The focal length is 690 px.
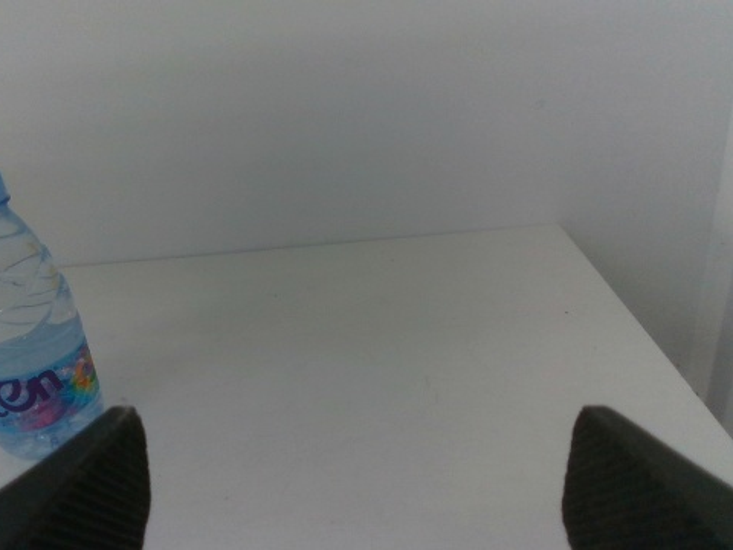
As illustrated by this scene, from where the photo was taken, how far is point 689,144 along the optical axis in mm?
644

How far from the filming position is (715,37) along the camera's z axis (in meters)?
0.602

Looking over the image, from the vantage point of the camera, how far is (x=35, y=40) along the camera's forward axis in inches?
21.60

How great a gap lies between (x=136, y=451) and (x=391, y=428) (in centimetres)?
30.2

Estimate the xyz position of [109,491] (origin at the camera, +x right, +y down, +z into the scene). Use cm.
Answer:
(-3.7, 3.1, 9.7)

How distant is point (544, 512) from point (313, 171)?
37.3 centimetres

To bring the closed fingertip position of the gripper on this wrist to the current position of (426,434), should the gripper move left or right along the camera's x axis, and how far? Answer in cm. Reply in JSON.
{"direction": "right", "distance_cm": 3.6}

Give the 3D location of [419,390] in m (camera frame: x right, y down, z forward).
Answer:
(0.033, 0.072, 0.435)

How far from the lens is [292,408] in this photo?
0.421 metres

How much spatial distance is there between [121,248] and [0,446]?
0.886 feet

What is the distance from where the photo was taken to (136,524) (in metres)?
0.110

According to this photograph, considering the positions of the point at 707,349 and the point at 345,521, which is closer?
the point at 345,521

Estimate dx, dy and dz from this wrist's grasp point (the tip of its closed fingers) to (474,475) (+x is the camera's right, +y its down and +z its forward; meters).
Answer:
(0.058, 0.071, 0.245)

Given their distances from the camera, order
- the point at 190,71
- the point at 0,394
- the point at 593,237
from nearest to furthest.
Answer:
the point at 0,394 → the point at 190,71 → the point at 593,237

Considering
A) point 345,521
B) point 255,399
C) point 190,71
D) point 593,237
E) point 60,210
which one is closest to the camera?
point 345,521

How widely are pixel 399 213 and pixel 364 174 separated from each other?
5.1cm

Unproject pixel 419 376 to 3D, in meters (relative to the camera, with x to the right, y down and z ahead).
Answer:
(0.034, 0.065, 0.447)

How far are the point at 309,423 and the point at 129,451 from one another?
0.309m

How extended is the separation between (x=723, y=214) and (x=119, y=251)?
560mm

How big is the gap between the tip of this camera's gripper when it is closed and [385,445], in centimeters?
27.7

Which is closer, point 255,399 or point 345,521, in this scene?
point 345,521

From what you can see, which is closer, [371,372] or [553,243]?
[371,372]

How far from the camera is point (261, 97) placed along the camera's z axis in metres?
0.587

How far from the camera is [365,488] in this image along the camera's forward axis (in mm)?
358

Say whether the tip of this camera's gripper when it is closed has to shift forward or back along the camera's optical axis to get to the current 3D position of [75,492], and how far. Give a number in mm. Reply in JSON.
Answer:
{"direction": "back", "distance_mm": 32}

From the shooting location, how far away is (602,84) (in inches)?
24.08

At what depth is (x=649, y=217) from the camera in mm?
673
